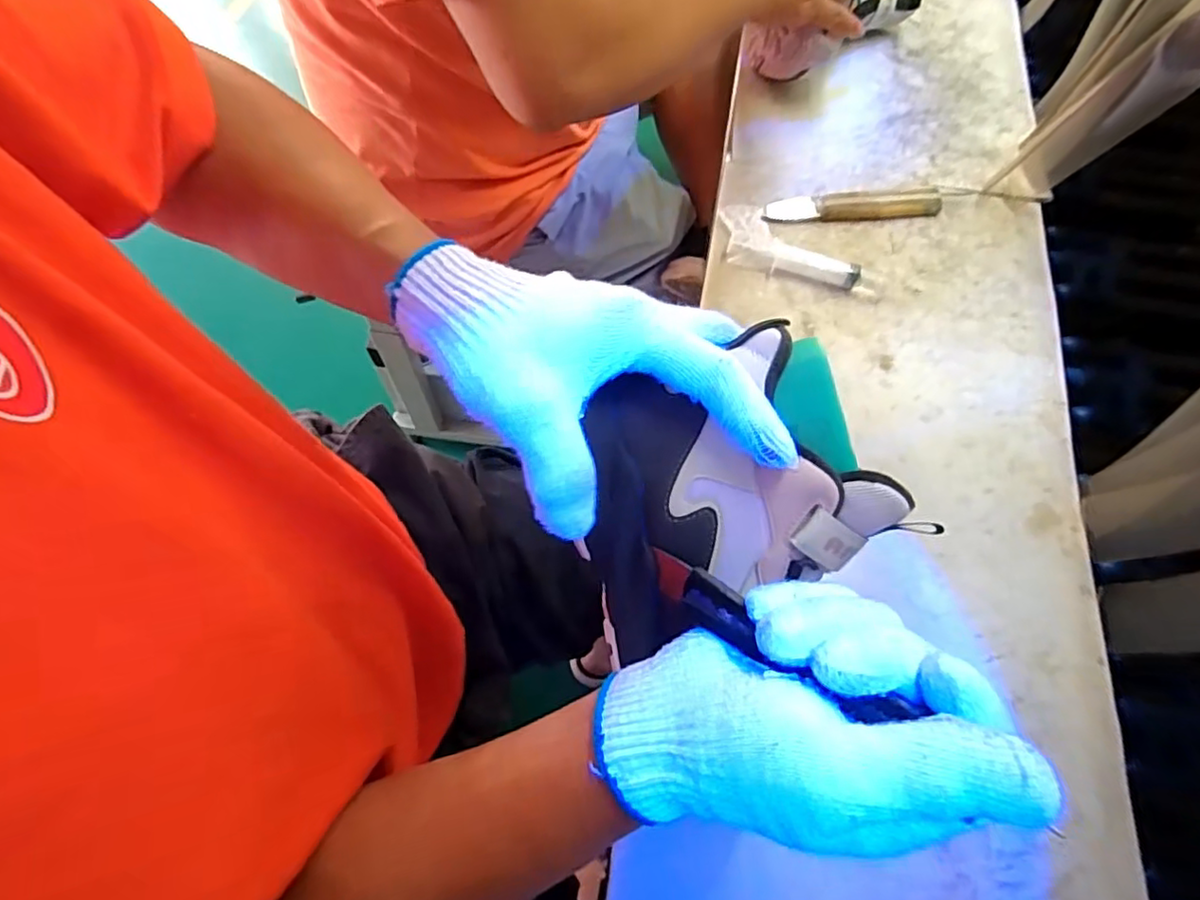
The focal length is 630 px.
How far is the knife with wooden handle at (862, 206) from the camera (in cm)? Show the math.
Opposite edges: (762, 210), (942, 203)
Physical size: about 16.5 cm
Size in the image = sqrt((942 - 762)^2 + (210 - 203)^2) = 180 px
Distance = focal length * physical size / size in the image = 630 * 16.5 / 180 = 57.8 cm
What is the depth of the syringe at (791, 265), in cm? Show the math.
Opposite edges: (725, 252), (875, 289)
Physical size: about 13.4 cm
Size in the image = sqrt((875 - 725)^2 + (289 - 252)^2) = 154 px
Distance = focal length * physical size / size in the image = 630 * 13.4 / 154 = 54.8 cm
